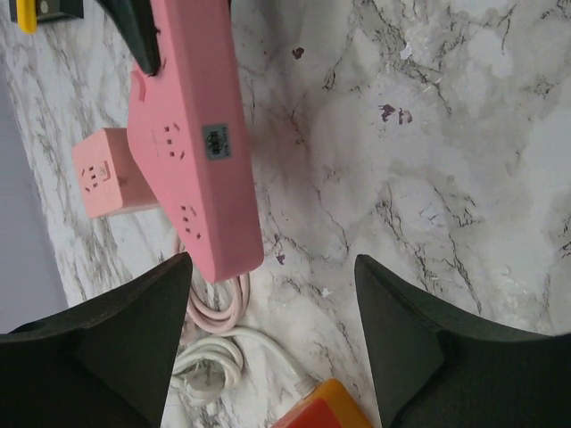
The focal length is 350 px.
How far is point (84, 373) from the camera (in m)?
0.071
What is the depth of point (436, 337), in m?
0.069
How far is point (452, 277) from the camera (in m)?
0.203
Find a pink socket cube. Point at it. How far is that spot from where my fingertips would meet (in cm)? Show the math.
Where the fingertips would meet: pixel (272, 262), depth ≈ 14.9 cm
Pink socket cube: pixel (113, 186), depth ≈ 24.8 cm
Forward = object depth - fingertip depth = 24.8 - 14.9 = 9.9 cm
Right of the fingertips ≈ -11.8 cm
Down from the fingertips ≈ -4.1 cm
Straight-line distance = sqrt(forward^2 + right^2 + down^2) = sqrt(9.9^2 + (-11.8)^2 + (-4.1)^2) = 15.9 cm
